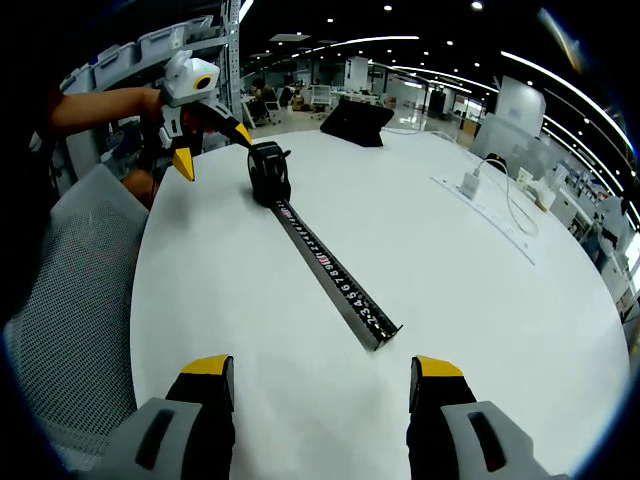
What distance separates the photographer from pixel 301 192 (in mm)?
329

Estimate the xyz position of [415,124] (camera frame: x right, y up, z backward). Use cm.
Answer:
(201.8, 286.1, -366.2)

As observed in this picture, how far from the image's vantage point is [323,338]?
169 mm

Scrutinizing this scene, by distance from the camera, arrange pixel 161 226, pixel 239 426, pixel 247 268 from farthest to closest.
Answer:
pixel 161 226 > pixel 247 268 > pixel 239 426

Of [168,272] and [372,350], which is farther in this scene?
[168,272]

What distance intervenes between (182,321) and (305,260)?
0.146 m

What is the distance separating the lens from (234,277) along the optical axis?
0.684 ft

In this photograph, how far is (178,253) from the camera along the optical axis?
0.752ft

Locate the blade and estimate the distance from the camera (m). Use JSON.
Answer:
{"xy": [330, 270], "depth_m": 0.207}

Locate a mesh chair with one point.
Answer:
(71, 301)

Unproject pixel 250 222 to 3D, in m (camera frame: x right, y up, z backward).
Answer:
(-0.098, 0.044, -0.273)

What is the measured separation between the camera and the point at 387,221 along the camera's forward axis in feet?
0.936

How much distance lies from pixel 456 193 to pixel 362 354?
397 millimetres

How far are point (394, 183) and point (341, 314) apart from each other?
11.47 inches

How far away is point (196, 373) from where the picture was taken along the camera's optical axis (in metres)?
0.070

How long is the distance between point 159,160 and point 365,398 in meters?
1.175

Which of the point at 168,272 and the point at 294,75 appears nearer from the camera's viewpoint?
the point at 168,272

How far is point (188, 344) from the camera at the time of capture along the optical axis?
152 millimetres

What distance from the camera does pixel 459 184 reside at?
1.361 feet
